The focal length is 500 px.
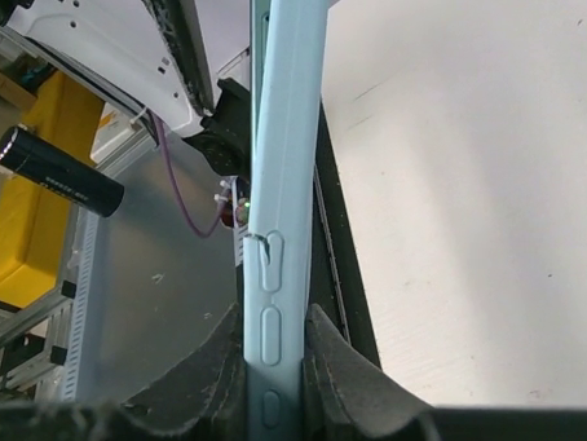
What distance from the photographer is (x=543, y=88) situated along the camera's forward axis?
1.534 ft

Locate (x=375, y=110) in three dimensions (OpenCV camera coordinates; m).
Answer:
(0.095, -0.126, 0.593)

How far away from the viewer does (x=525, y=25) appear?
1.687 ft

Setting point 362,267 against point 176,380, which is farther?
point 362,267

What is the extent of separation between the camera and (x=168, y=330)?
25.57 inches

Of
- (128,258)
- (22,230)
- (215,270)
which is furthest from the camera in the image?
(22,230)

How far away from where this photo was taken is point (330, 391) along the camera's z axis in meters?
0.082

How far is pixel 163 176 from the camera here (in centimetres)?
84.6

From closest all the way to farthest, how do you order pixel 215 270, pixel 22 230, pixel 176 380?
pixel 176 380 → pixel 215 270 → pixel 22 230

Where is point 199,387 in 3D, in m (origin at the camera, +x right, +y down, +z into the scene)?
(-0.016, 0.028, 0.082)

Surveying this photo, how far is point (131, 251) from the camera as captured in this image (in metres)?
0.801

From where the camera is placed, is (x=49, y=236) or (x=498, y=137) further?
(x=49, y=236)

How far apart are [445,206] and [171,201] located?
1.518ft

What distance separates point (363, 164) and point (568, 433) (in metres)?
0.541

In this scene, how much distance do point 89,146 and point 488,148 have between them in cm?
285.7

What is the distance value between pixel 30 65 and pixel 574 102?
3547 millimetres

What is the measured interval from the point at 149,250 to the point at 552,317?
0.575 meters

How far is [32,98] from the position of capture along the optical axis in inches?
125.24

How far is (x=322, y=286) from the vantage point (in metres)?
0.524

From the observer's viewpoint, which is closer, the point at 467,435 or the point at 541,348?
the point at 467,435

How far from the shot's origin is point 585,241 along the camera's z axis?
383 mm

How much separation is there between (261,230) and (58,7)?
45.6 cm

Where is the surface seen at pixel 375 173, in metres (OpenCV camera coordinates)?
(0.088, -0.049, 0.547)
